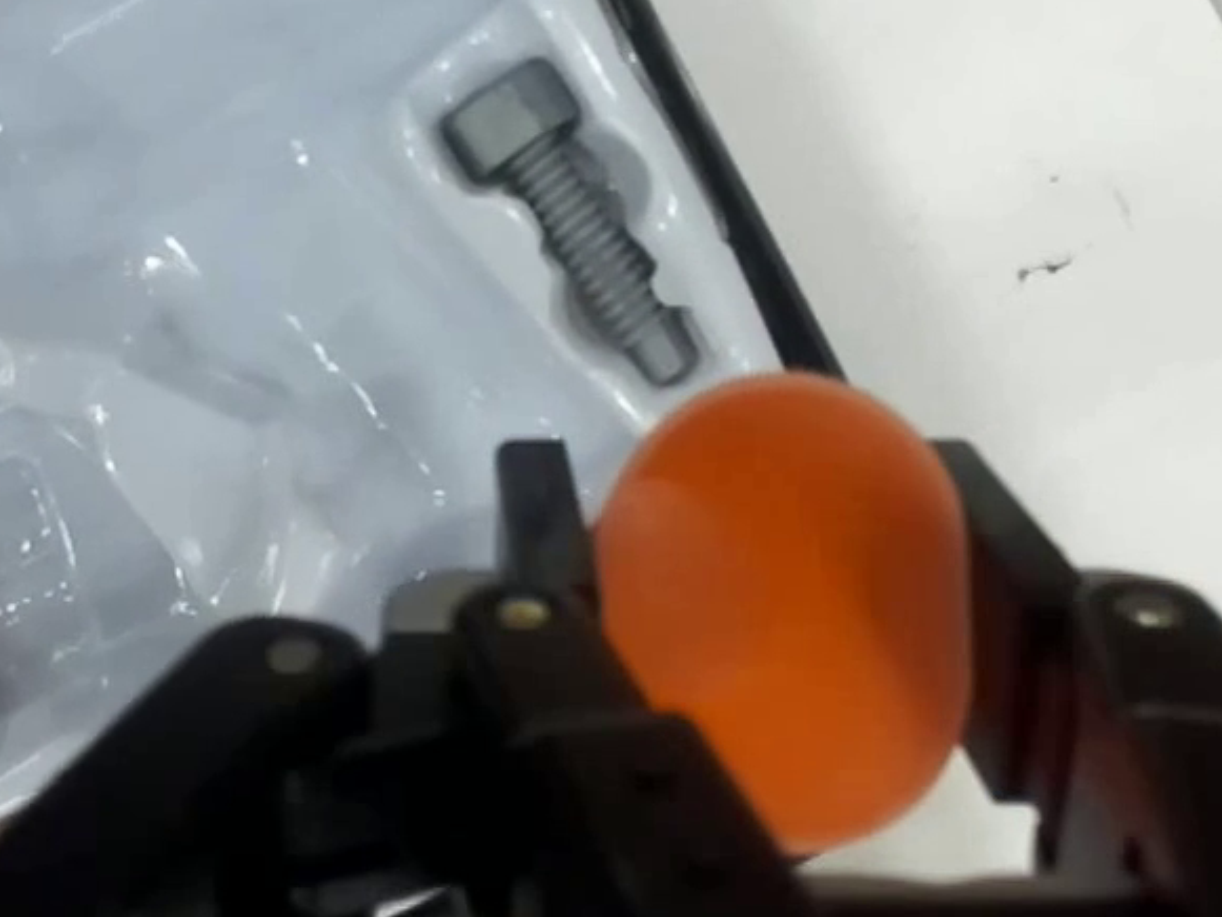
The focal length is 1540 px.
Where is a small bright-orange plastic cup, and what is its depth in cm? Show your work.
Location: (779, 524)
Edges: (658, 427), (951, 752)
Apparent span = sqrt((951 - 658)^2 + (752 - 427)^2) = 438 px
True span ≈ 4.3 cm
Distance from the camera = focal length * true span / apparent span = 1540 * 4.3 / 438 = 15.1 cm
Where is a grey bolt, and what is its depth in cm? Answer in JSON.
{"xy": [510, 131], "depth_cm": 23.5}
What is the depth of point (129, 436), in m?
0.258
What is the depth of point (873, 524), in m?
0.154
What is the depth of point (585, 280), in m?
0.240
